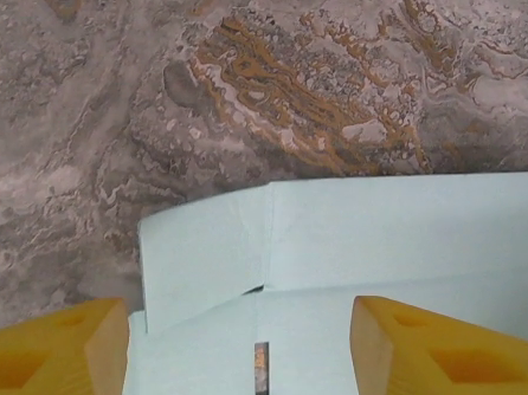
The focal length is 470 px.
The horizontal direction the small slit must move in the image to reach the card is right.
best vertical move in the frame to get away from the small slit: up
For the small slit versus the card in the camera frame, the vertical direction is down.
